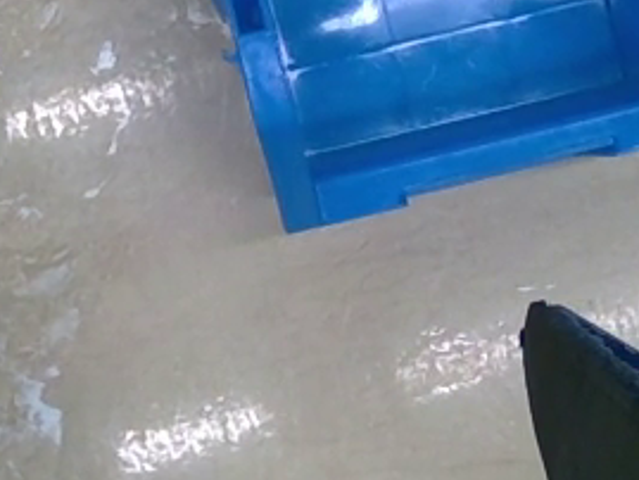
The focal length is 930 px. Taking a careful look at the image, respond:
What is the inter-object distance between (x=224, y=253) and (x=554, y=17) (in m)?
0.155

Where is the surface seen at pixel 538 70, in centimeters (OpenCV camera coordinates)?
(8.4, -6.5, 35.2)

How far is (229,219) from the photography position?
357 millimetres

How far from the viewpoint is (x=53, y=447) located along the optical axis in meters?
0.365

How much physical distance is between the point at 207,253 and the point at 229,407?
0.200 ft

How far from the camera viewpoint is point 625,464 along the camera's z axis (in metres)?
0.106

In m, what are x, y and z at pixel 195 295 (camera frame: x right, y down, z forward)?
(-0.048, 0.021, 0.360)

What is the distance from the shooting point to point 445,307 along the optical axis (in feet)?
1.197

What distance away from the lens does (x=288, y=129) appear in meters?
0.245

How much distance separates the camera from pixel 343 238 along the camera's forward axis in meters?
0.360

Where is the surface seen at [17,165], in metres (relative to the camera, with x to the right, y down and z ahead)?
(-0.115, -0.029, 0.350)

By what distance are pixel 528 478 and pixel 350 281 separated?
106mm

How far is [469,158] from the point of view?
30.2 cm

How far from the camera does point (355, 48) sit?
1.142 feet

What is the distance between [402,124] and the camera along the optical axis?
0.354 meters

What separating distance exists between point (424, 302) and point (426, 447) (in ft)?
0.189

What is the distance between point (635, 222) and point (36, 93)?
236 millimetres
